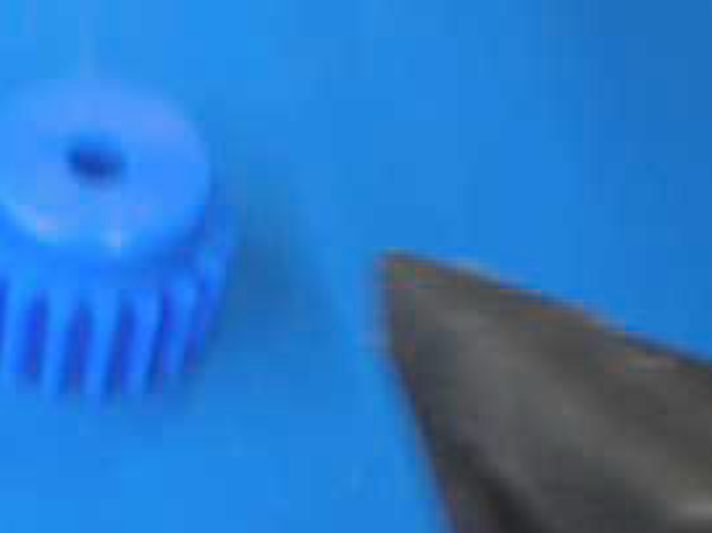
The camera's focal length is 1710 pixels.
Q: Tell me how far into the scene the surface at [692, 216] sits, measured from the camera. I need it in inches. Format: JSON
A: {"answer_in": 17.4}
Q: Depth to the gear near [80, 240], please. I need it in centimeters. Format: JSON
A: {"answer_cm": 33.7}
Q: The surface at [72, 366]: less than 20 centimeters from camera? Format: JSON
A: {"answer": false}
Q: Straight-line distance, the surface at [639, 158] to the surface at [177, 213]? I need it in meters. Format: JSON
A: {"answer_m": 0.152}
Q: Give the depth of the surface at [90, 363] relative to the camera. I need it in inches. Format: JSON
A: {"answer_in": 14.1}
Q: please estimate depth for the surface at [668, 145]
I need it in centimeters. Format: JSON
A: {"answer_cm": 45.8}
